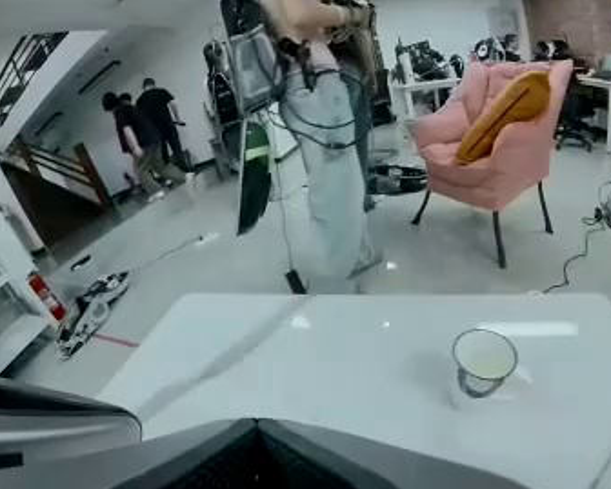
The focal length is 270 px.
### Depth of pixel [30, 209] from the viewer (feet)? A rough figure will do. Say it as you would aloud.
Nine feet

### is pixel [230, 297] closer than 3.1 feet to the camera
Yes

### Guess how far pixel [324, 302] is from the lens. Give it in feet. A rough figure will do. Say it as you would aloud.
Two feet

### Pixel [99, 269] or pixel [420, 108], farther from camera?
Pixel [420, 108]

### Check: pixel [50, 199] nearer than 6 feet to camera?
No

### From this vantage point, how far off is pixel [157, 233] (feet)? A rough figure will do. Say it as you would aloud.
Nine feet

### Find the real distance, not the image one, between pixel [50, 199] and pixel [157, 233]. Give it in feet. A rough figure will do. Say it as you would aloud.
Ten feet

